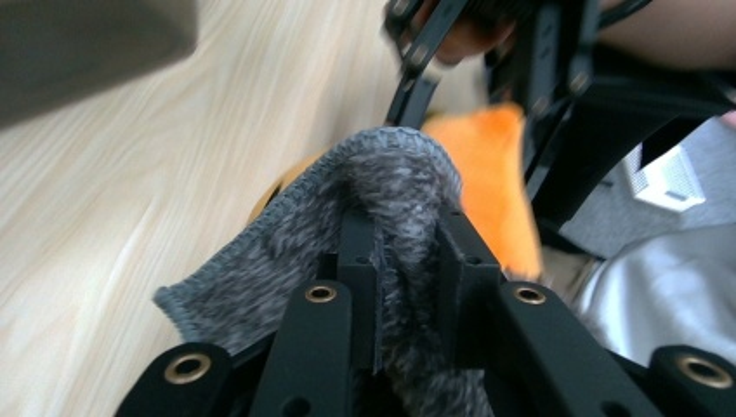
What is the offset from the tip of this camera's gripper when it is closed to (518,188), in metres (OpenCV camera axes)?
(0.051, -0.016, 0.039)

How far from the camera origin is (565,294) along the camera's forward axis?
1.173 ft

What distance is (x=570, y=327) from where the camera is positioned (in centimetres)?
6.2

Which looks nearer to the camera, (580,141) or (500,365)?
(500,365)

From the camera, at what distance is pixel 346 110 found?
302 mm

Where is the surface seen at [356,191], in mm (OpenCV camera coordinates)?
(-3, -5, 110)

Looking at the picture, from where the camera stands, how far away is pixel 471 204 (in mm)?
148

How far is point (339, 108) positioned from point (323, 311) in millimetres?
254

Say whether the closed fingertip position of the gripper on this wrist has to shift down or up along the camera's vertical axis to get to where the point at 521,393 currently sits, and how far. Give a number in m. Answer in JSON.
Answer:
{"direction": "down", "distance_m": 0.024}

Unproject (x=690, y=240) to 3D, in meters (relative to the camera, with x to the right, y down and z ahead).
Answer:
(0.308, 0.030, 0.358)

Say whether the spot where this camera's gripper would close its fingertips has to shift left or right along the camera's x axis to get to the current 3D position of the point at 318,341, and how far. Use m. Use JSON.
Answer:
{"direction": "left", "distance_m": 0.017}

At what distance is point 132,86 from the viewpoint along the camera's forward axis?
26.8 centimetres

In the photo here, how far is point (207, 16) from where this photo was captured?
331 millimetres

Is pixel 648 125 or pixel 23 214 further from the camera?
pixel 648 125

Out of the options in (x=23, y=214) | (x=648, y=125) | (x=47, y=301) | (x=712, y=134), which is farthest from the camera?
(x=712, y=134)

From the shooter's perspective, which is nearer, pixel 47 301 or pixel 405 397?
pixel 405 397

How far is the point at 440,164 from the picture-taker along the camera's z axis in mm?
99

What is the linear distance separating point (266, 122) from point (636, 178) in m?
1.50

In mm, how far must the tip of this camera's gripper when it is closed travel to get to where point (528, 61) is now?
110

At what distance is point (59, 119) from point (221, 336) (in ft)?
0.72

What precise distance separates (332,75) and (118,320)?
0.24 metres

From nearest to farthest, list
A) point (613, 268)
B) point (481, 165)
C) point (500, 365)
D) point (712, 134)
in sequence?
point (500, 365) < point (481, 165) < point (613, 268) < point (712, 134)

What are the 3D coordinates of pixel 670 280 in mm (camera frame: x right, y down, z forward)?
(254, 60, 314)

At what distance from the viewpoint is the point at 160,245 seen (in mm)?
209

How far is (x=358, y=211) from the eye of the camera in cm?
11.1

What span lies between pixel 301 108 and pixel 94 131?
0.451 ft

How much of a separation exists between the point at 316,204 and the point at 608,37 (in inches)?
13.97
